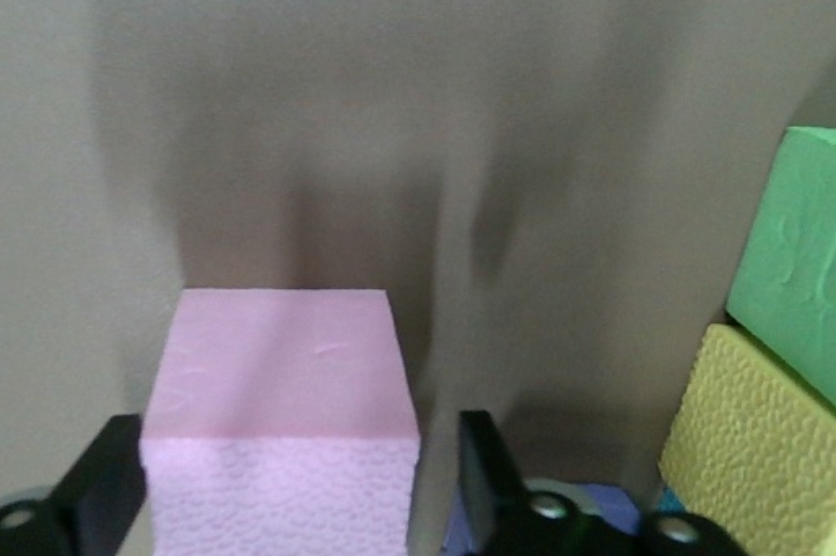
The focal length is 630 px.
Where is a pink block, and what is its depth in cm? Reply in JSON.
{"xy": [280, 438], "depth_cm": 12.8}
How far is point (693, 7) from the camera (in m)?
0.163
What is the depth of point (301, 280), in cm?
18.5
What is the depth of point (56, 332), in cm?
18.7
